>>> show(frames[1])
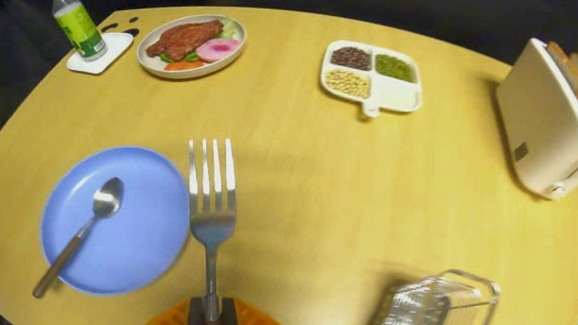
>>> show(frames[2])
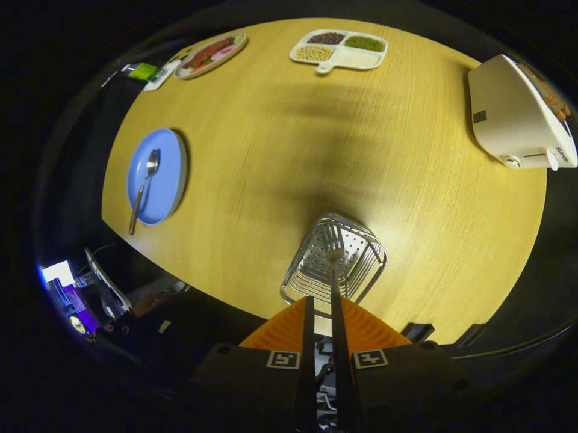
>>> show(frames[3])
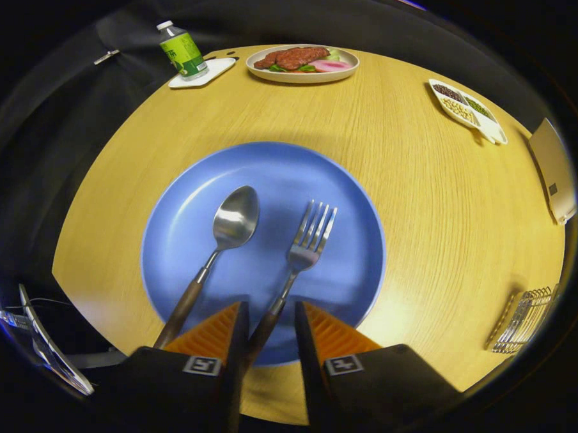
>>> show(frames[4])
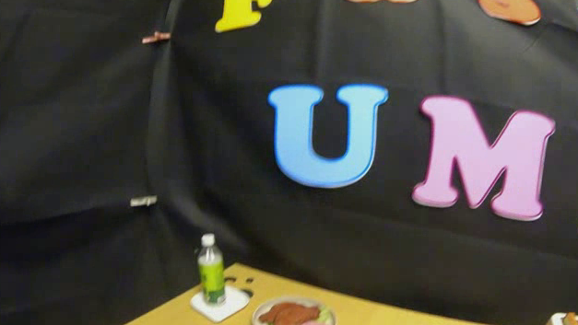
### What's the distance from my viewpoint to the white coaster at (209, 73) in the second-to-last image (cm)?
Approximately 31.7 cm.

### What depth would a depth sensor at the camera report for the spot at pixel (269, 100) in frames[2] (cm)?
Approximately 26.1 cm.

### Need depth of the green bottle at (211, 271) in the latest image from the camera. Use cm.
Approximately 67.8 cm.

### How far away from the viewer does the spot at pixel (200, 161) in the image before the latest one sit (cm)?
Approximately 18.6 cm.

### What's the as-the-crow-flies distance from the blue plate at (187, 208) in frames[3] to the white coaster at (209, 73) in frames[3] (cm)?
Approximately 36.8 cm.

